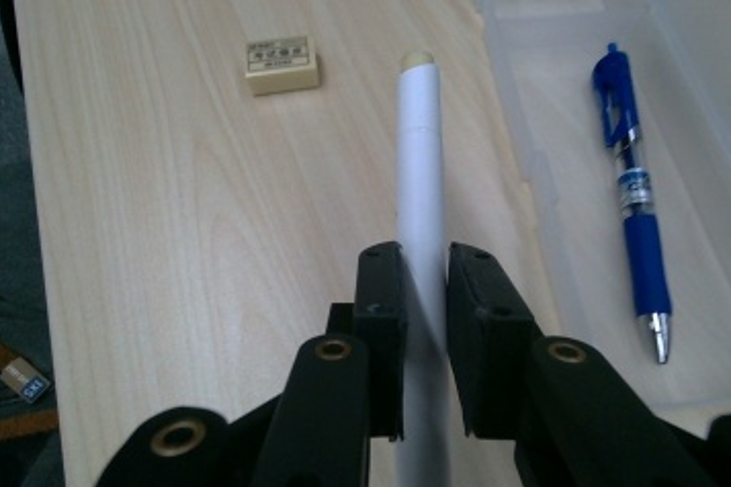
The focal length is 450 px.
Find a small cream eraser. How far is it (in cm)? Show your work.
Position in the image: (281, 58)
Edge pixels: (247, 69), (316, 60)
Apparent size = √((316 - 247)² + (69 - 60)²) = 70 px
True size ≈ 3.1 cm
Depth = focal length · true size / apparent size = 450 · 3.1 / 70 = 19.9 cm
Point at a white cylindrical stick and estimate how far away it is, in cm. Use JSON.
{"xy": [422, 449], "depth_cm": 7.9}
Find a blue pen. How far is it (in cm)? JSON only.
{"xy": [613, 76], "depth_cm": 19.8}
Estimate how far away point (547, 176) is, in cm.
18.7
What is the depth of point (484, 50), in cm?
21.9
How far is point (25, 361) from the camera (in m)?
0.243
